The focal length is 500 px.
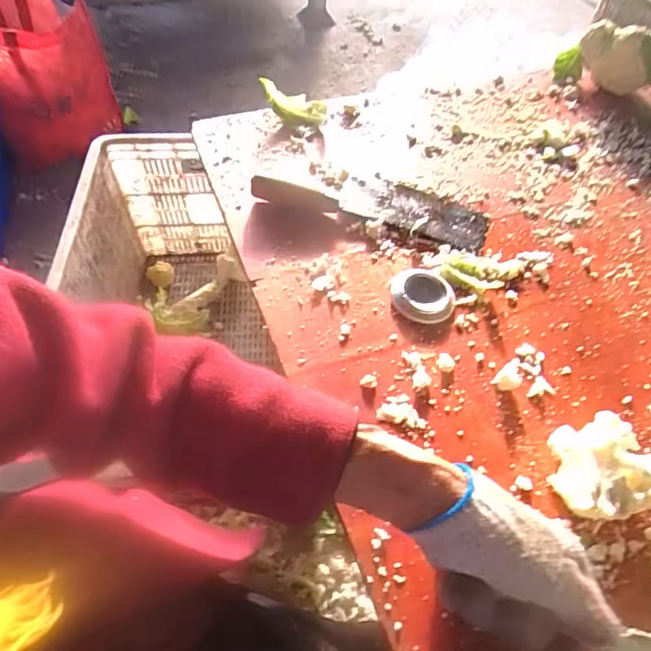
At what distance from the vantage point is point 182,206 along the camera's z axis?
0.90 metres

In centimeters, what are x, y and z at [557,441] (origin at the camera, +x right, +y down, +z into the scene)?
(18.2, 9.1, 39.4)

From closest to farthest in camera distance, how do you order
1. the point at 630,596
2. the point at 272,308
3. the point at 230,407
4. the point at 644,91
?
1. the point at 230,407
2. the point at 630,596
3. the point at 272,308
4. the point at 644,91

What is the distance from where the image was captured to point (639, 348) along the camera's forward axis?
47.4 cm

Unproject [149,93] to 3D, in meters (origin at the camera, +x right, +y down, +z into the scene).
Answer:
(-0.504, -0.666, 1.422)

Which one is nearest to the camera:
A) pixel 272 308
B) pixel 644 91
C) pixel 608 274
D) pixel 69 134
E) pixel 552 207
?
pixel 272 308

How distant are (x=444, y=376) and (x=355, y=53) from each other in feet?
4.67

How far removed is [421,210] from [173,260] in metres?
0.58

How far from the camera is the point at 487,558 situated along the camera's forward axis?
0.925ft

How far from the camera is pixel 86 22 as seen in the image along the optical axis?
3.299 feet

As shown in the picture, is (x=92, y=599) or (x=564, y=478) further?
(x=564, y=478)

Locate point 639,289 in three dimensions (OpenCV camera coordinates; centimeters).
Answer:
(32.5, -3.7, 52.0)

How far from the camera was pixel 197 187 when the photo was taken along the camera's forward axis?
0.87 m

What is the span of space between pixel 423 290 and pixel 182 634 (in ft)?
1.12

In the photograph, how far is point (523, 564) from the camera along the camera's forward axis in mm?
276

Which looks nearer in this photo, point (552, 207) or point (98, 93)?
point (552, 207)

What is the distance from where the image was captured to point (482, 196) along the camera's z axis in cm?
59.6

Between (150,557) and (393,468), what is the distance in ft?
0.60

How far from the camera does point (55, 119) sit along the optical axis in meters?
1.06

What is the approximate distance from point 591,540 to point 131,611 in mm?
322

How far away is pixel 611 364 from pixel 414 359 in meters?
0.18

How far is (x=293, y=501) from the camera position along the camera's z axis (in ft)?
1.05

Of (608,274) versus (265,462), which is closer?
(265,462)
